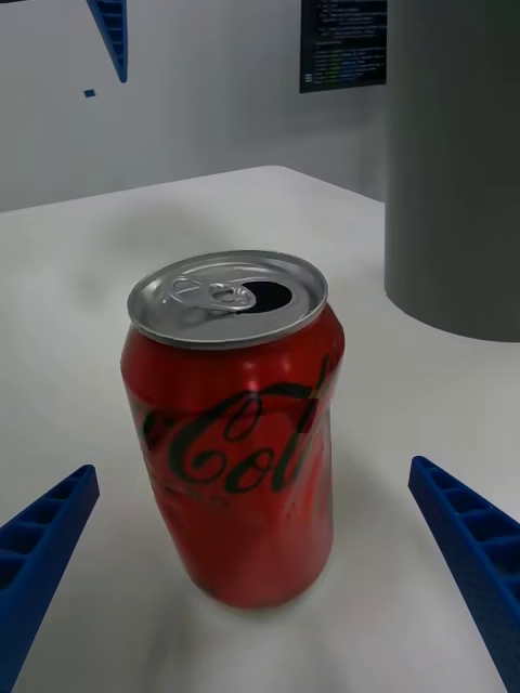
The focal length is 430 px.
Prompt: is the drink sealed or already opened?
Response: It's already opened, with a dark hole showing in the top.

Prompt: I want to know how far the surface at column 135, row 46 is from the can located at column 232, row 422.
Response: 142.4 centimetres

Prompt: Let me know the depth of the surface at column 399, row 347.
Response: 31.3 centimetres

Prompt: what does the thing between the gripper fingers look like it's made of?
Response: It looks like thin metal, probably aluminium.

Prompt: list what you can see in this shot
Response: A red soda can, a big grey cylinder, a white table, part of a dark screen showing text, and blue gripper fingers.

